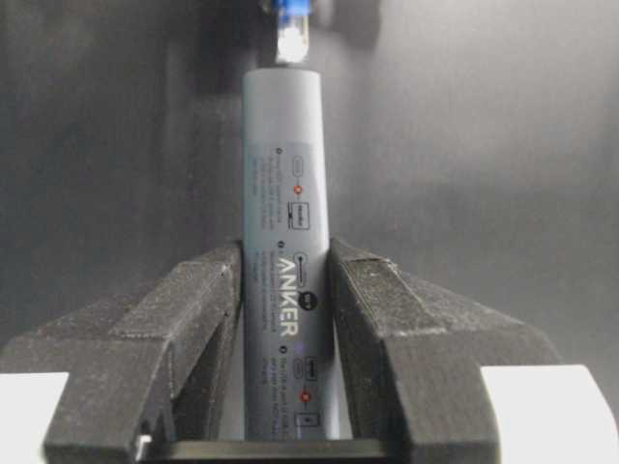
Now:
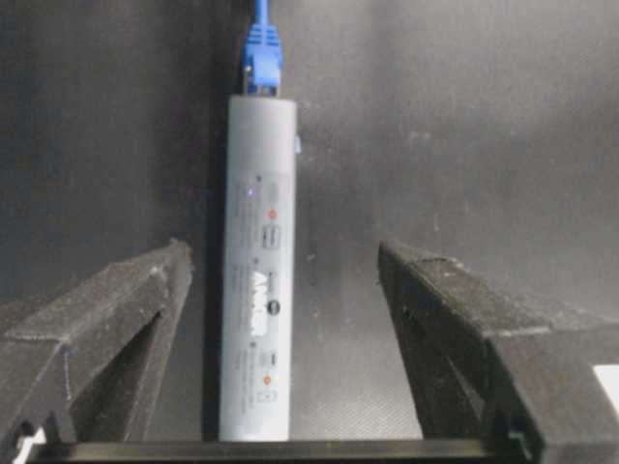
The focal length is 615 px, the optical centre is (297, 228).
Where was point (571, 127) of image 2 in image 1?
[506, 156]
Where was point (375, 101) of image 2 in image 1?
[352, 118]
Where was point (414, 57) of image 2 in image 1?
[386, 87]
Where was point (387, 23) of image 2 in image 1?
[366, 58]
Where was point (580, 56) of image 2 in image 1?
[516, 102]
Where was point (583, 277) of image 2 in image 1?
[510, 279]
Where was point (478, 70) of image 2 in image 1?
[435, 103]
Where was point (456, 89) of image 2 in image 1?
[417, 116]
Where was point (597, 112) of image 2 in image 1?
[527, 147]
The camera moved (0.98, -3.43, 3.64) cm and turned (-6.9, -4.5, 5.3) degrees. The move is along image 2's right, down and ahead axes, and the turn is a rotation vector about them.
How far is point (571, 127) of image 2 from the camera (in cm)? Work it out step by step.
Match in image 1: (506, 156)
Lens distortion: small
Without the rotation = (506, 156) rotated by (6.9, 4.5, -5.3) degrees = (556, 54)
Disparity in y = 54 - 127 = -73 px
Pixels from centre = 54 - 228 = -174 px
Depth = (focal length * move down - pixels from centre * move ahead) / disparity = (615 * (-3.43) - (-174) * 3.64) / (-73) = (-2109.45 - (-633.36)) / (-73) = -1476.09 / (-73) = 20.2 cm
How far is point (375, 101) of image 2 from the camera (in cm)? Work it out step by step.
Match in image 1: (352, 118)
Lens distortion: small
Without the rotation = (352, 118) rotated by (6.9, 4.5, -5.3) degrees = (389, 31)
Disparity in y = 31 - 101 = -70 px
Pixels from centre = 31 - 228 = -197 px
Depth = (focal length * move down - pixels from centre * move ahead) / disparity = (615 * (-3.43) - (-197) * 3.64) / (-70) = (-2109.45 - (-717.08)) / (-70) = -1392.37 / (-70) = 19.9 cm
